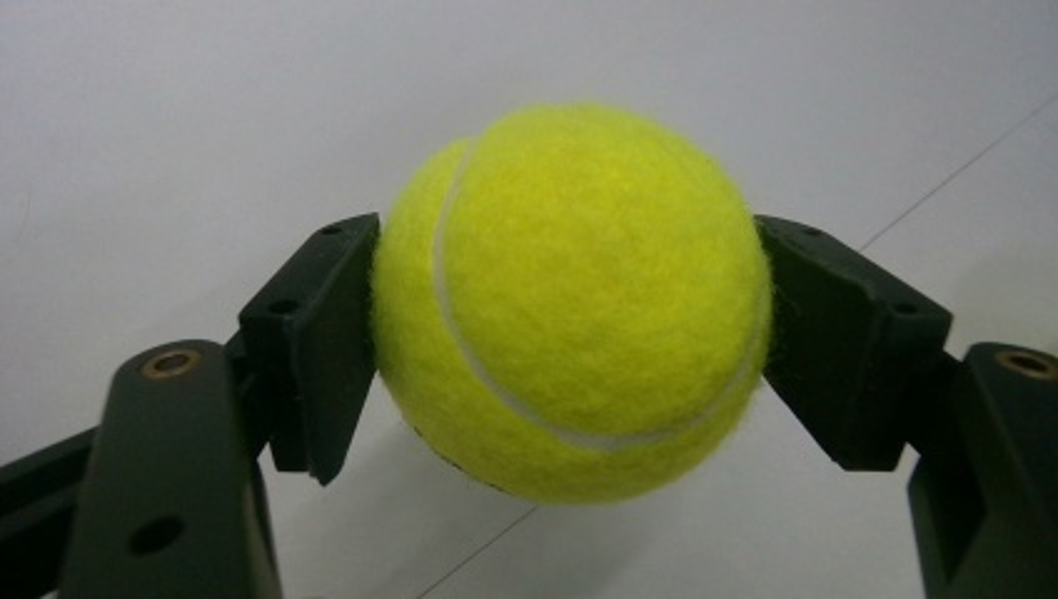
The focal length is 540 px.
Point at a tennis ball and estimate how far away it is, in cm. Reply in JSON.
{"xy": [570, 283], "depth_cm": 7.5}
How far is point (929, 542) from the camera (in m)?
0.07
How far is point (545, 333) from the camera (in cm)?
7.5
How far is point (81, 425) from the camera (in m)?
0.14
